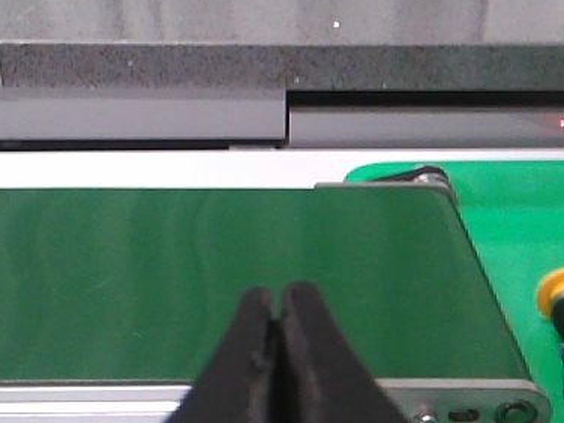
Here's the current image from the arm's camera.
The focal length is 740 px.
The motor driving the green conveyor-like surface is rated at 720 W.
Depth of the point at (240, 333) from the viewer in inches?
3.8 inches
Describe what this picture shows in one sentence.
A blurry dark gripper reaches in from the bottom over a flat dark green conveyor-like surface with a metal frame, with a brighter green area and a partly visible orange and black item at the right.
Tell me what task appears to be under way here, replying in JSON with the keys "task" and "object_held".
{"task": "unclear, the gripper is positioned over an empty green conveyor-like surface", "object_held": "none visible"}
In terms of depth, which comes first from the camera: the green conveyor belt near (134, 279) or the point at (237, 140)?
the green conveyor belt near (134, 279)
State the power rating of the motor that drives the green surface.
720 W
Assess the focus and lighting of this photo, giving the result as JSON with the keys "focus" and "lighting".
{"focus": "soft overall, with the gripper in the foreground clearly blurred", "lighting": "fairly even, with no harsh shadows"}
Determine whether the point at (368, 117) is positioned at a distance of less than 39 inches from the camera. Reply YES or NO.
YES
